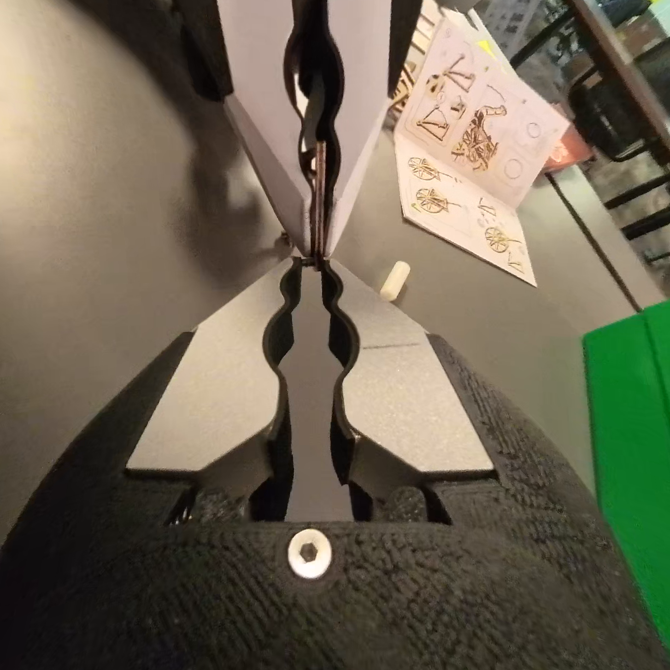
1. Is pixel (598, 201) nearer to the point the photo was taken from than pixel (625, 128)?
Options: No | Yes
Yes
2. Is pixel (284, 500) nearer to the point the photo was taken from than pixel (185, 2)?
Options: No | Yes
No
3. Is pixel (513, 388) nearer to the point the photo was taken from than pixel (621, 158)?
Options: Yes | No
Yes
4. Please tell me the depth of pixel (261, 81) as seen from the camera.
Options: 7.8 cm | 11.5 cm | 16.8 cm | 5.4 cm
11.5 cm
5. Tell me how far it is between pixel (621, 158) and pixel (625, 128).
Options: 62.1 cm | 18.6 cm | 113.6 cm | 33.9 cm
18.6 cm
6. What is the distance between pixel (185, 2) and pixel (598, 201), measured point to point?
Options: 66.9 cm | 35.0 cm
66.9 cm
